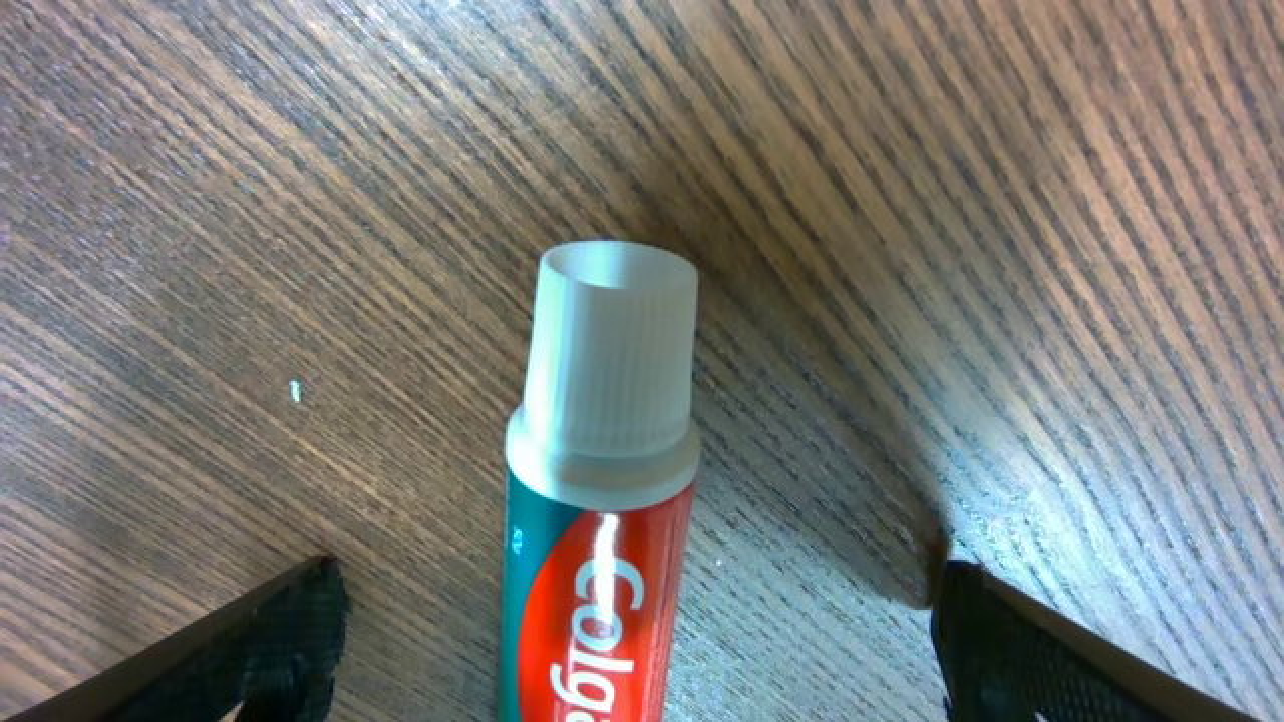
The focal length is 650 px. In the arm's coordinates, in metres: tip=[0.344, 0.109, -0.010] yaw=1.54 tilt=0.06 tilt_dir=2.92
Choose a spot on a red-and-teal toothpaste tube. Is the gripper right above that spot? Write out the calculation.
Red-and-teal toothpaste tube: at (604, 440)
Spot straight below the gripper: (635, 593)
Offset right in the picture ≈ -0.003 m
Offset up in the picture ≈ 0.035 m
Picture right, in the arm's axes = (cos(yaw), sin(yaw)) = (cos(1.54), sin(1.54)) = (0.031, 1.000)
Picture up, in the arm's axes = (-sin(yaw), cos(yaw)) = (-1.000, 0.031)
Move = offset right · picture right + offset up · picture up = -0.003 · (0.031, 1.000) + 0.035 · (-1.000, 0.031) = (-0.035, -0.002) m
New position = tip + move = (0.344, 0.109) + (-0.035, -0.002) = (0.309, 0.107) m
Distance to move = √((-0.035)² + (-0.002)²) = 0.035 m
Lined up (within 0.02 m)? 0.035 ≥ 0.02, so no
